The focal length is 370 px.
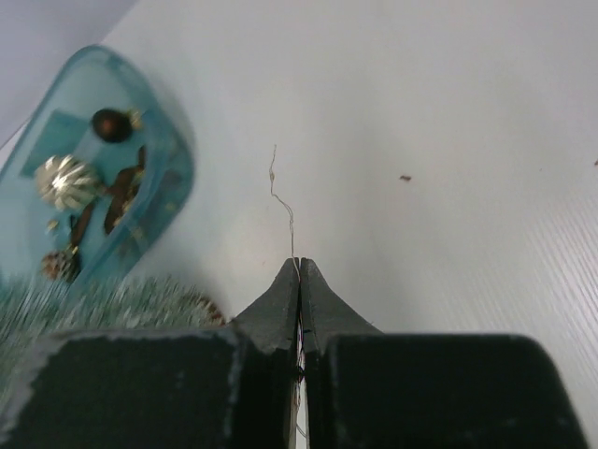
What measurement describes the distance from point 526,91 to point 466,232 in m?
0.12

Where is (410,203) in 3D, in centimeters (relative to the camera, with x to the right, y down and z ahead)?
(9.3, -2.0, 31.7)

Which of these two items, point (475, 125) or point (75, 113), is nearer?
point (475, 125)

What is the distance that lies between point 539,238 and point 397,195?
113 mm

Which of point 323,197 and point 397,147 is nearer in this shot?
point 397,147

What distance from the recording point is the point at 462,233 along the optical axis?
0.968 ft

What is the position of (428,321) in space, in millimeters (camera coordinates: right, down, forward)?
(104, 79, 303)

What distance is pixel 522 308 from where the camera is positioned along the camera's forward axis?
27.1 cm

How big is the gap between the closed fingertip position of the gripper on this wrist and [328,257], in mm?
204

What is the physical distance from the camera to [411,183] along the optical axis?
318 millimetres

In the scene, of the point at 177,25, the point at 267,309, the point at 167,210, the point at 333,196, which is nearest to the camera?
the point at 267,309

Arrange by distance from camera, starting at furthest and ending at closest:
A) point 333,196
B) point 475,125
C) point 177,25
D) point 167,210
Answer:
1. point 177,25
2. point 167,210
3. point 333,196
4. point 475,125

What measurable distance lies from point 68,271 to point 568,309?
0.59 metres

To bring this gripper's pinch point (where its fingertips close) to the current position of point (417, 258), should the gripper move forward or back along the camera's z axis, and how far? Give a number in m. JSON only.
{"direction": "forward", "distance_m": 0.162}

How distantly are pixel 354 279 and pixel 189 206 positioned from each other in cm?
22.8

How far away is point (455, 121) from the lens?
0.997 feet

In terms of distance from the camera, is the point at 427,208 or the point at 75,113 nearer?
the point at 427,208

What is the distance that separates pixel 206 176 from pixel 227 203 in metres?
0.05

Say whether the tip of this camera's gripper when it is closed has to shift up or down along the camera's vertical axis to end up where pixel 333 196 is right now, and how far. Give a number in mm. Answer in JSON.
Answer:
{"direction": "up", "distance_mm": 46}

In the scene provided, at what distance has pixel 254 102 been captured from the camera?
0.41m

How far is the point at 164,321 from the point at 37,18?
51.2 cm

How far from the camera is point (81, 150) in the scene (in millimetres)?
532

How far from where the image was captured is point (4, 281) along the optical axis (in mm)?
513

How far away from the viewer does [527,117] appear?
0.913 ft

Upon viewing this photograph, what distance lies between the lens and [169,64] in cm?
48.6

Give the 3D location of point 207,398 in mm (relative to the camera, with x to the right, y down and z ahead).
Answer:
(-8, 14, 30)

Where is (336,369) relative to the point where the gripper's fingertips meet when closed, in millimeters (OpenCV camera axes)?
(4, -4, -116)
